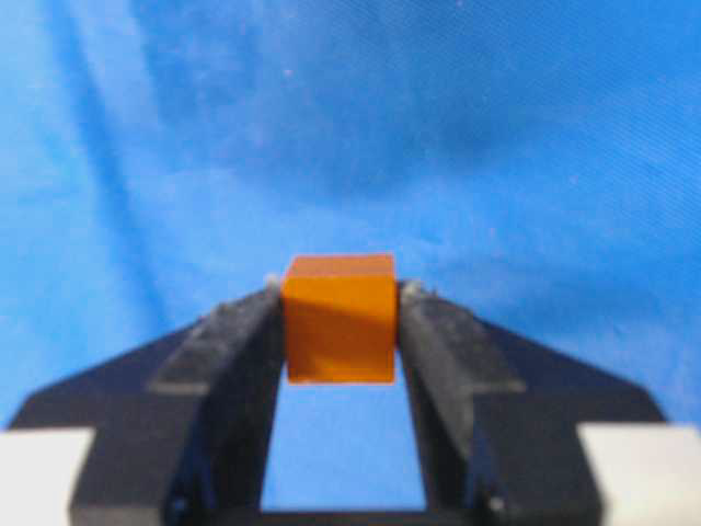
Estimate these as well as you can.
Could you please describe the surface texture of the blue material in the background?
Fine, woven fabric texture

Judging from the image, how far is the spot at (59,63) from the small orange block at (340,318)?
I get 0.141 metres.

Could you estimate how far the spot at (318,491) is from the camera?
Somewhere near 0.247 metres.

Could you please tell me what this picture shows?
A dark two-fingered gripper is positioned around a small orange block, with blue fabric behind it.

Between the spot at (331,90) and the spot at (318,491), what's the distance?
I'd say 0.135 metres.

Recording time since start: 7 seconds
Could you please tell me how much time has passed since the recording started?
It has been 7 seconds since the recording started.

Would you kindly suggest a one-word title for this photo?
Grasp

